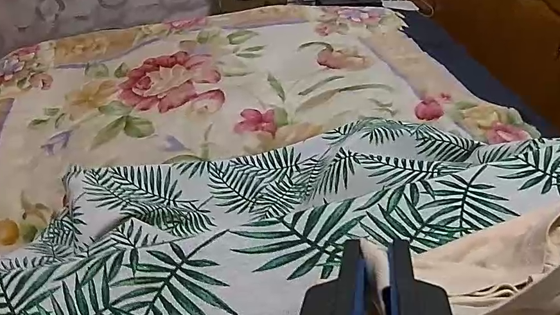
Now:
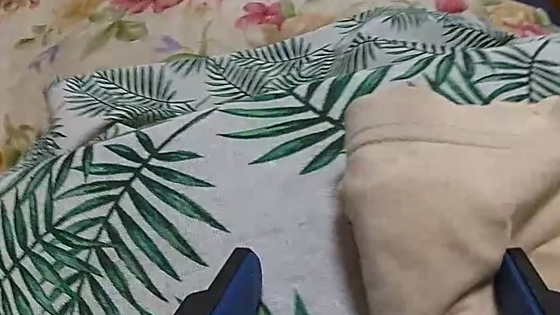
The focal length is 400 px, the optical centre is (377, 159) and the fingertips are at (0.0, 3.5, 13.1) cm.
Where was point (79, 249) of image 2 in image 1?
out of view
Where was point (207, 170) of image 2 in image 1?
[223, 274]
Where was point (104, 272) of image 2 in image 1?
out of view
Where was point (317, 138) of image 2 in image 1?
[299, 254]
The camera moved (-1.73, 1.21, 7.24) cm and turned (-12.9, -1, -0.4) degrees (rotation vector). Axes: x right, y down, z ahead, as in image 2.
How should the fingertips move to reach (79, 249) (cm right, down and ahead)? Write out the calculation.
Same point in image 1: out of view, so can't triangulate
Depth ≈ 11.4 cm
Right of the camera ≈ -10.9 cm
Down from the camera ≈ 3.3 cm
From the fingertips = (right, down, depth) - fingertips = (-10.9, 3.3, 11.4) - (0.0, 3.5, 13.1) = (-10.9, -0.2, -1.7) cm
Between the fingers? no
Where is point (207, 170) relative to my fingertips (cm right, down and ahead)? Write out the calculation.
Same point in image 1: (223, 274)
Lens distortion: too large to triangulate
Depth ≈ 14.2 cm
Right of the camera ≈ -6.4 cm
Down from the camera ≈ 0.4 cm
From the fingertips = (right, down, depth) - fingertips = (-6.4, 0.4, 14.2) - (0.0, 3.5, 13.1) = (-6.4, -3.1, 1.1) cm
Between the fingers? no
